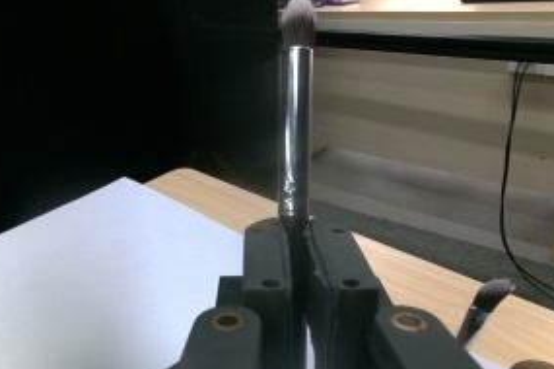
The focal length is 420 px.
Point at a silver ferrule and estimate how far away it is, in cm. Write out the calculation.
Location: (294, 167)
Edge pixels: (292, 220), (299, 47)
Size in pixels = sqrt((299 - 292)^2 + (220 - 47)^2) = 173 px
Real size: about 3.6 cm
Depth = focal length * real size / size in pixels = 420 * 3.6 / 173 = 8.7 cm
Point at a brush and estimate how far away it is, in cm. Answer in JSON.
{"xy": [496, 288], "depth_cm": 16.3}
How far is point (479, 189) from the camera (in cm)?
159.3
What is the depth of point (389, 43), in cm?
95.4
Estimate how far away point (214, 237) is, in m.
0.463
